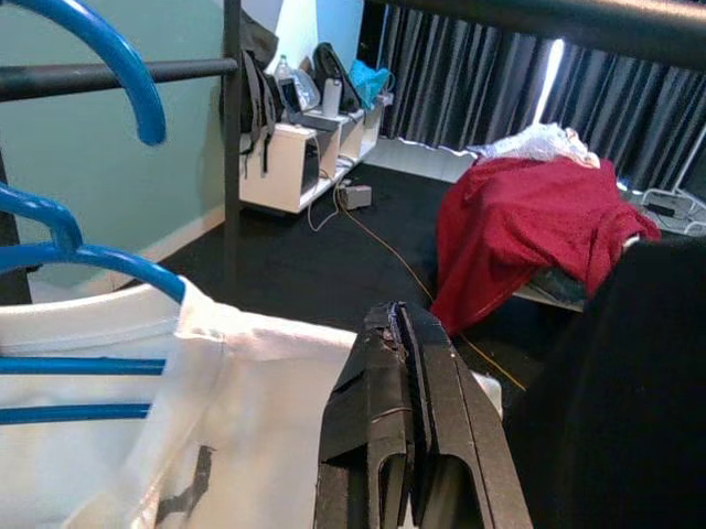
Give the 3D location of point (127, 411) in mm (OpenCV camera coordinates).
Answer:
(-103, 69, 201)

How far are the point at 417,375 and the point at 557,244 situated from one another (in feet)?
3.702

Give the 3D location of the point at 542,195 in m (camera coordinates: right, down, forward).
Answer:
(0.524, -0.177, 1.230)

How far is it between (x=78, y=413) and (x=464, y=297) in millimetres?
1095

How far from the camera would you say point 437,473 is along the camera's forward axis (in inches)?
2.47

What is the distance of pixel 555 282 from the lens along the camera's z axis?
1.244 meters

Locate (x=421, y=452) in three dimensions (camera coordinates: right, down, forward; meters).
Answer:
(0.010, 0.028, 0.063)

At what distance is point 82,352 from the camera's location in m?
0.178

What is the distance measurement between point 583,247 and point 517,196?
22.3cm

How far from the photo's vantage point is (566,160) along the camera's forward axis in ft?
4.681

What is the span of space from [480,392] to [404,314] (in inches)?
0.97

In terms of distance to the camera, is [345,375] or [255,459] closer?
[345,375]

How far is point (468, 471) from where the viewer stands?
0.062 m

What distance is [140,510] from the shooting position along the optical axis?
0.188 metres

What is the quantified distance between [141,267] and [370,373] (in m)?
0.133

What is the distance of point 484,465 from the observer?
0.063 meters

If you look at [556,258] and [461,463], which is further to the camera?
[556,258]

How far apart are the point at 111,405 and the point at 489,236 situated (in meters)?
1.048

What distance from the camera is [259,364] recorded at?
0.646 ft

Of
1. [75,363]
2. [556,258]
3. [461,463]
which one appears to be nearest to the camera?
[461,463]

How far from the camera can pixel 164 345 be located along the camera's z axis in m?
0.198

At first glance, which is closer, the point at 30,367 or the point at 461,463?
the point at 461,463

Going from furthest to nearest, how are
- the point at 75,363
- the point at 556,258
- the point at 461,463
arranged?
the point at 556,258, the point at 75,363, the point at 461,463
